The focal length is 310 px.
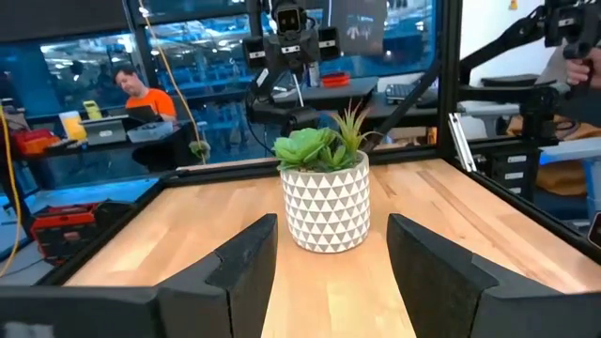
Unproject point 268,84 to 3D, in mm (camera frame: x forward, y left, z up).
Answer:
(623, 72, 180)

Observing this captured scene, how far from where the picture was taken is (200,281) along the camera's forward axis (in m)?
0.060

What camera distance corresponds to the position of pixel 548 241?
1.341 ft

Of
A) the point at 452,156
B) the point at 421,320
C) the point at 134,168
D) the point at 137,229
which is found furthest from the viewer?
the point at 134,168

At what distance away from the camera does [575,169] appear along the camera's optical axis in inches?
40.19

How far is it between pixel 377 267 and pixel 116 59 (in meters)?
3.639

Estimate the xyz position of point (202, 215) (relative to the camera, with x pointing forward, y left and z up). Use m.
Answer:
(0.637, 0.211, -0.090)

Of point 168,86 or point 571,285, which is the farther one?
point 168,86

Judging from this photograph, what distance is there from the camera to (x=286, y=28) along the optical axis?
580 millimetres

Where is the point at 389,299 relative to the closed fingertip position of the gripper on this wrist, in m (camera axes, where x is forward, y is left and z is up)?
(0.238, -0.089, -0.127)

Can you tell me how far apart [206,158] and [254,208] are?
2872mm

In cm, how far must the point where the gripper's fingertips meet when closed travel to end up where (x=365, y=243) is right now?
37.1

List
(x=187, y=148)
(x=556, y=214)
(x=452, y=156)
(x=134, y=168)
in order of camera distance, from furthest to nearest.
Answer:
(x=134, y=168), (x=187, y=148), (x=556, y=214), (x=452, y=156)

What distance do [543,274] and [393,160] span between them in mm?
461

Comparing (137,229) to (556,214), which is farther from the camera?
(556,214)

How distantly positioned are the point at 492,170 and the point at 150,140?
2265 millimetres

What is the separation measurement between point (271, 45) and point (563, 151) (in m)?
0.838

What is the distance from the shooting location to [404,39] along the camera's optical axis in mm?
3246

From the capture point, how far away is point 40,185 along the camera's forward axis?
10.765 ft

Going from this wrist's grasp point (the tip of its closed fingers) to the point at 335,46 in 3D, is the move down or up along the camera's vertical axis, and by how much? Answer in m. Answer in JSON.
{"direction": "up", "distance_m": 0.266}

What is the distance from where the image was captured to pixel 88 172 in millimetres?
3269

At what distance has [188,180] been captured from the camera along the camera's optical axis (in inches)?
32.49

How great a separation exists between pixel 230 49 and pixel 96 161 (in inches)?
74.18

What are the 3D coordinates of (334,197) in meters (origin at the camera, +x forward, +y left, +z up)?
(0.421, -0.044, -0.035)

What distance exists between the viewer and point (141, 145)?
2.301m

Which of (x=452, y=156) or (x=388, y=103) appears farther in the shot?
(x=388, y=103)

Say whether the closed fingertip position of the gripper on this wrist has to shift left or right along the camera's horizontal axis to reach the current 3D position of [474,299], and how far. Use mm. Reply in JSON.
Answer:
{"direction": "right", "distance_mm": 24}
